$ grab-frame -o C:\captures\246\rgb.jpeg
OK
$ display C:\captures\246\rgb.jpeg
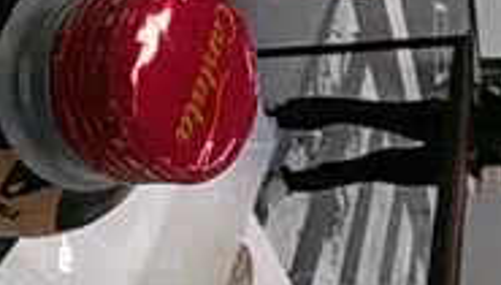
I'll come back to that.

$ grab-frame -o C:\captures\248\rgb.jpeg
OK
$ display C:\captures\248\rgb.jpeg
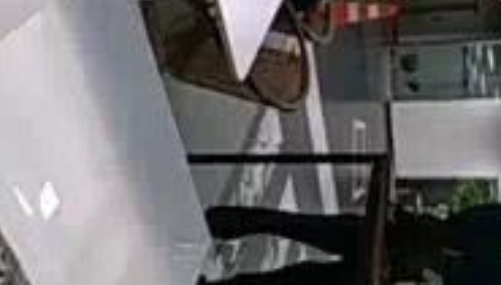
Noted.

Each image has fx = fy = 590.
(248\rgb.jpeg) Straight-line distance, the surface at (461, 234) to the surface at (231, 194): 1.5 meters.
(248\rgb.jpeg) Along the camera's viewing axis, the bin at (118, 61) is 0.5 meters out.
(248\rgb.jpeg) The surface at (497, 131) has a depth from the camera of 9.8 meters.
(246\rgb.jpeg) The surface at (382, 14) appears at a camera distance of 5.1 meters.
